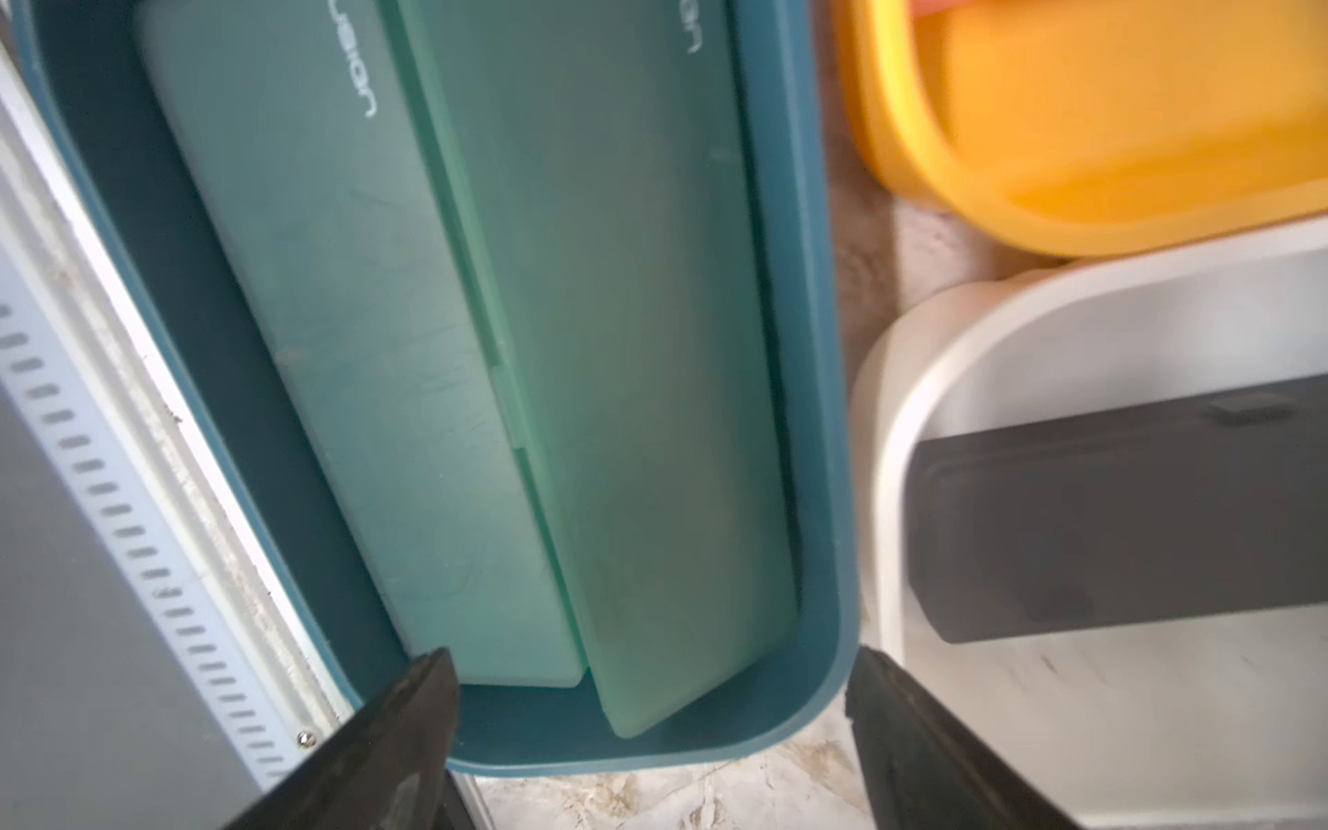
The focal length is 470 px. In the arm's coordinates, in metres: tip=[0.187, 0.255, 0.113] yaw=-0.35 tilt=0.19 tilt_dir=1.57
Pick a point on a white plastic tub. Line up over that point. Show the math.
White plastic tub: at (1159, 721)
Going straight down, the gripper lands at: (667, 564)
Gap right in the image ~ 0.175 m
Gap up in the image ~ -0.069 m
Image right, in the arm's axes = (cos(yaw), sin(yaw)) = (cos(-0.35), sin(-0.35)) = (0.939, -0.343)
Image up, in the arm's axes = (-sin(yaw), cos(yaw)) = (0.343, 0.939)
Move = gap right * image right + gap up * image up = 0.175 * (0.939, -0.343) + (-0.069) * (0.343, 0.939) = (0.141, -0.125) m
Goal = tip + move = (0.187, 0.255) + (0.141, -0.125) = (0.328, 0.130) m
Length of the move = sqrt(0.141**2 + (-0.125)**2) = 0.188 m
Lined up to begin with (within 0.02 m)? 0.188 >= 0.02, so no
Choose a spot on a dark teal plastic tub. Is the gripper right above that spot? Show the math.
Dark teal plastic tub: at (528, 730)
Going straight down, the gripper lands at: (667, 564)
Gap right in the image ~ -0.051 m
Gap up in the image ~ -0.077 m
Image right, in the arm's axes = (cos(yaw), sin(yaw)) = (cos(-0.35), sin(-0.35)) = (0.939, -0.343)
Image up, in the arm's axes = (-sin(yaw), cos(yaw)) = (0.343, 0.939)
Move = gap right * image right + gap up * image up = -0.051 * (0.939, -0.343) + (-0.077) * (0.343, 0.939) = (-0.074, -0.055) m
Goal = tip + move = (0.187, 0.255) + (-0.074, -0.055) = (0.113, 0.200) m
Length of the move = sqrt((-0.074)**2 + (-0.055)**2) = 0.092 m
Lined up (within 0.02 m)? 0.092 >= 0.02, so no
